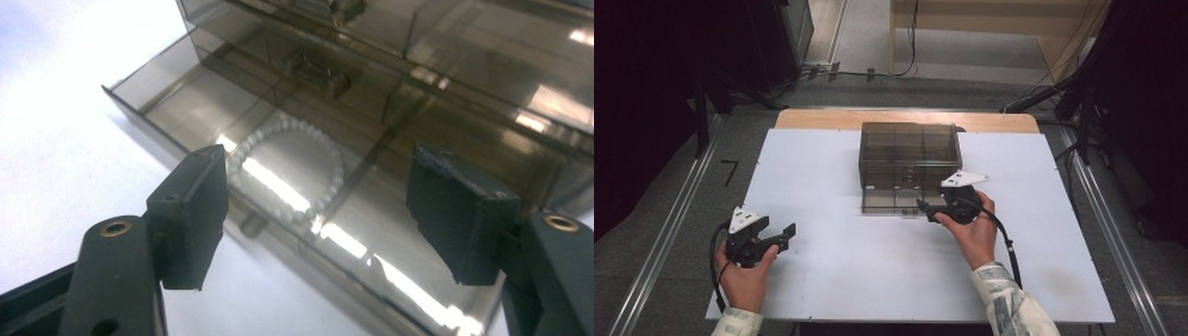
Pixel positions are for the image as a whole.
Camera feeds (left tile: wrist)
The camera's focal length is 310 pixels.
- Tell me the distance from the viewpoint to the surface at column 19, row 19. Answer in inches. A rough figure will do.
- About 11 inches.
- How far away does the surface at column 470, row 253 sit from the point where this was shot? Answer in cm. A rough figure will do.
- That's 8 centimeters.
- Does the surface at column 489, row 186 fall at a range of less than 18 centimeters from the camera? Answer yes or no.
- yes
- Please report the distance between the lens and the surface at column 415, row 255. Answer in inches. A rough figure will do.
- Around 6 inches.
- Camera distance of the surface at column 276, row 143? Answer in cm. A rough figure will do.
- Approximately 18 centimeters.
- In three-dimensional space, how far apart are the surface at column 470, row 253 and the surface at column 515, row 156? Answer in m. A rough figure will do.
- ~0.06 meters
